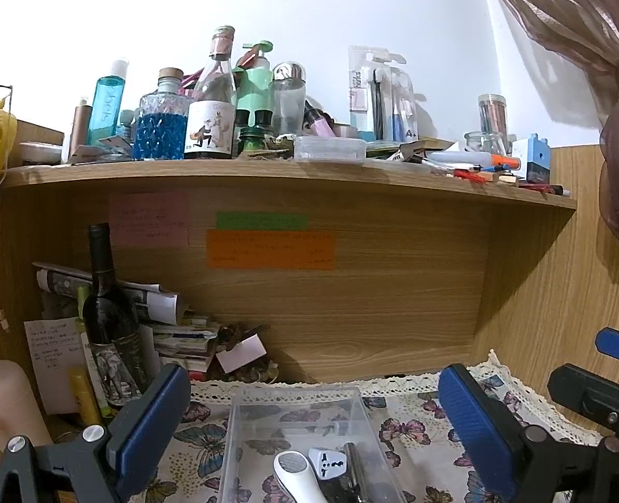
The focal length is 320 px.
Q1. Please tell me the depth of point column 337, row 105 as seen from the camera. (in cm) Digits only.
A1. 50.6

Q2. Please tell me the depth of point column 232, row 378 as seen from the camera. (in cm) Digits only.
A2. 44.2

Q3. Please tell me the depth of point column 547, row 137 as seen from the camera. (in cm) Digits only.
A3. 43.4

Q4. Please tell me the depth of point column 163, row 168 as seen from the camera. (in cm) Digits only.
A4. 26.5

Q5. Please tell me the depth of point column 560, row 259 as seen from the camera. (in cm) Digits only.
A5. 37.4

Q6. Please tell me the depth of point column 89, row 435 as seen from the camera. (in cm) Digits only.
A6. 5.9

